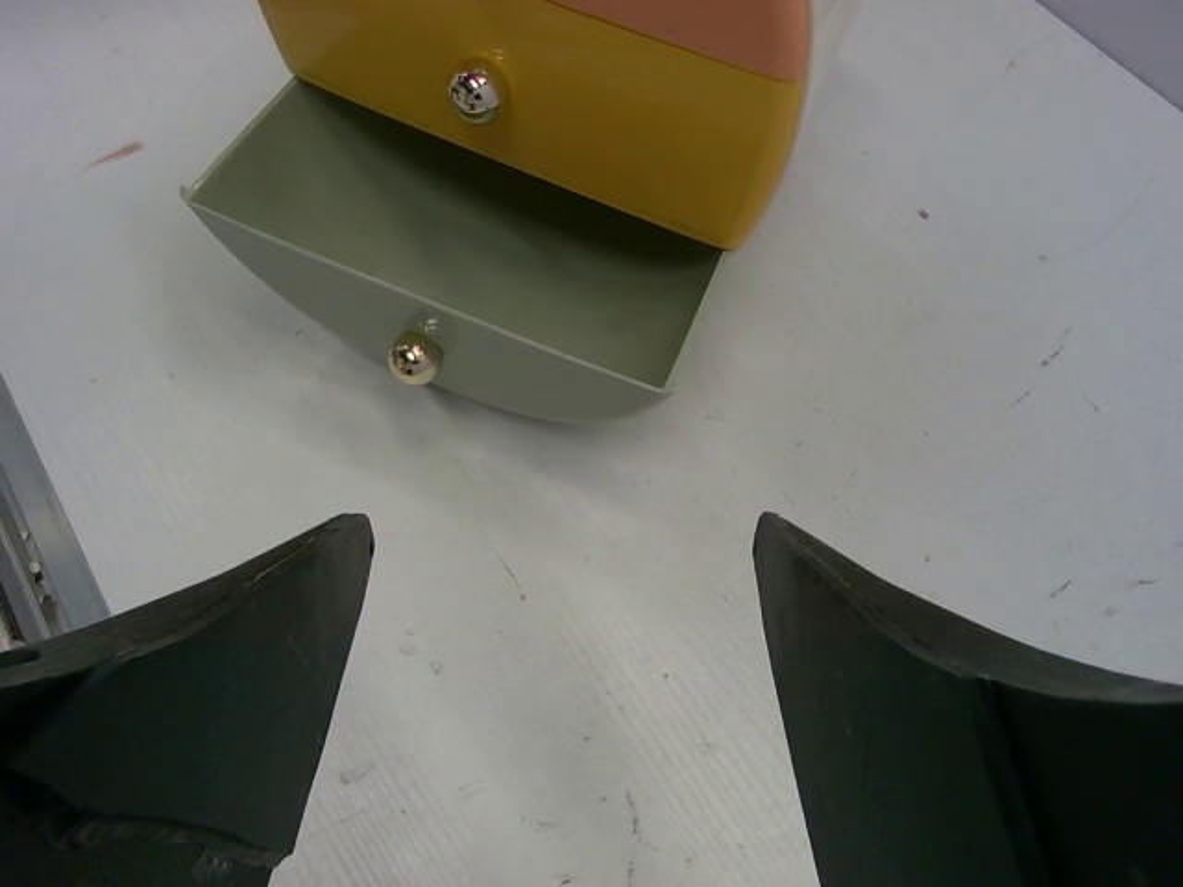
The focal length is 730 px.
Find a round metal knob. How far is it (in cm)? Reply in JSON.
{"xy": [416, 359], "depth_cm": 30.5}
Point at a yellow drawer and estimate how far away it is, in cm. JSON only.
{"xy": [675, 137], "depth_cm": 25.9}
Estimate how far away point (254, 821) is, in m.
0.101
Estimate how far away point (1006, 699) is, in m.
0.062
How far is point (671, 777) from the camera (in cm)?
30.3
